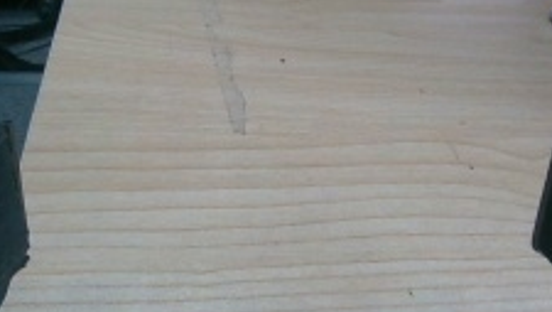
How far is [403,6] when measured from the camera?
34.1cm

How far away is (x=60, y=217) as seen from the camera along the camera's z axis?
165mm

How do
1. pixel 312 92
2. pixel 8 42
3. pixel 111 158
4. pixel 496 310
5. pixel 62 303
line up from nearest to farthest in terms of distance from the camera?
pixel 62 303 → pixel 496 310 → pixel 111 158 → pixel 312 92 → pixel 8 42

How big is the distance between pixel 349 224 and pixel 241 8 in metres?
0.168

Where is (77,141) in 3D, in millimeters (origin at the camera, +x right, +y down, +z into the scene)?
(-75, -6, 194)

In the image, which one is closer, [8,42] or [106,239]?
[106,239]

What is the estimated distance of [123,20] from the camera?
27.3 centimetres

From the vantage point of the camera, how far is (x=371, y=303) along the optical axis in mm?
159

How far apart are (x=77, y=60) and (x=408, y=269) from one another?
0.549ft

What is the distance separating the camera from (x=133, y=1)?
29.4cm

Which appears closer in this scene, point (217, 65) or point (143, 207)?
point (143, 207)

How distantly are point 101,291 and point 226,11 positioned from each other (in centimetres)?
19.5

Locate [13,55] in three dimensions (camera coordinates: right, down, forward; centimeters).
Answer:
(-64.9, -24.8, 125.1)

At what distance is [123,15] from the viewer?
0.912 ft

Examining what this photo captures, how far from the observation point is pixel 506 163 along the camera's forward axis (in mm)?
224

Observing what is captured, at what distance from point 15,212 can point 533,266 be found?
16.1 cm

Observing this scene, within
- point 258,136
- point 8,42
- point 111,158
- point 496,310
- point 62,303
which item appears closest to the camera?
point 62,303

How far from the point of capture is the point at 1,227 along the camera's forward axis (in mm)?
78

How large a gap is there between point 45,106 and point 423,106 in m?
0.165

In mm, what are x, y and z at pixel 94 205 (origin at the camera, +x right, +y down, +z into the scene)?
(-60, 16, 171)

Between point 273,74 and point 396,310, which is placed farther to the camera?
point 273,74

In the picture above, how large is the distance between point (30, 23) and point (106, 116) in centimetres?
140.3

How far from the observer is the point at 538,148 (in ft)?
0.776
